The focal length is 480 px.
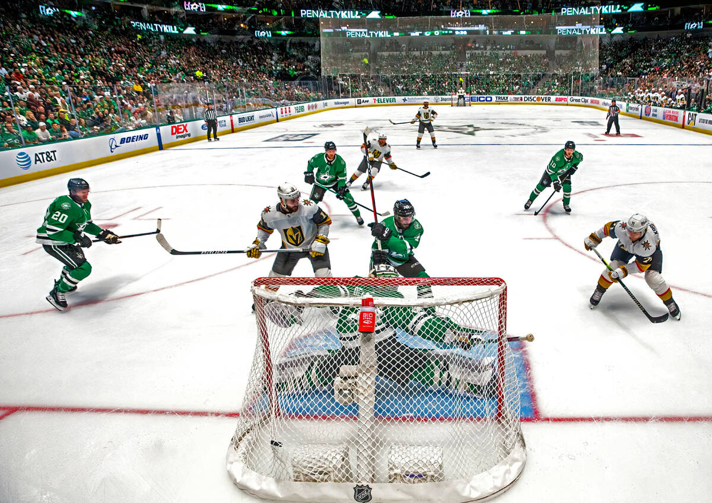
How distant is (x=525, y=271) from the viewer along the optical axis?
5531 mm

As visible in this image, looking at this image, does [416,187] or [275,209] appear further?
[416,187]

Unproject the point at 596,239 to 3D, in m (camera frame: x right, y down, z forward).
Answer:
(2.29, -0.11, 4.53)

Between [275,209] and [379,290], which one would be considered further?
[275,209]

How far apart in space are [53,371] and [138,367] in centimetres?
70

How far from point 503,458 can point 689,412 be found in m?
1.43

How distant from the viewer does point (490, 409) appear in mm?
3090

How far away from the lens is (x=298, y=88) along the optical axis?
2862 centimetres

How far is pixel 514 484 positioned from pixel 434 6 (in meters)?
46.8

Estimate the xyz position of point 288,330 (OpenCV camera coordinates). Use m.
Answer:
(-0.42, 0.49, 2.94)

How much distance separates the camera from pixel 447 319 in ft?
11.2

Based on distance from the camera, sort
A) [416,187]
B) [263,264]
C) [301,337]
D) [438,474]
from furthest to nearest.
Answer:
1. [416,187]
2. [263,264]
3. [301,337]
4. [438,474]

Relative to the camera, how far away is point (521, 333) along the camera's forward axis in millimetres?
4227

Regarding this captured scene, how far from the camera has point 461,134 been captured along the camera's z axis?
1850 cm

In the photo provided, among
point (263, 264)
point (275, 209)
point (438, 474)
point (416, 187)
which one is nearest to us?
point (438, 474)

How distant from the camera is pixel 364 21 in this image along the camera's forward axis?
3797 centimetres

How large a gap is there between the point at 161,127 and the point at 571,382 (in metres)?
16.5

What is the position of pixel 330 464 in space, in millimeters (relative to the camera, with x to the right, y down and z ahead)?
(-145, 1194, 2668)

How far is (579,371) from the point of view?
3645 millimetres

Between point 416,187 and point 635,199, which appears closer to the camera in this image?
point 635,199

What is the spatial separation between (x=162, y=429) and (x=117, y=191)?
8774 millimetres

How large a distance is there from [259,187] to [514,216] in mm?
5439

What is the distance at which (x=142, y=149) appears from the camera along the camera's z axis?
52.0 ft
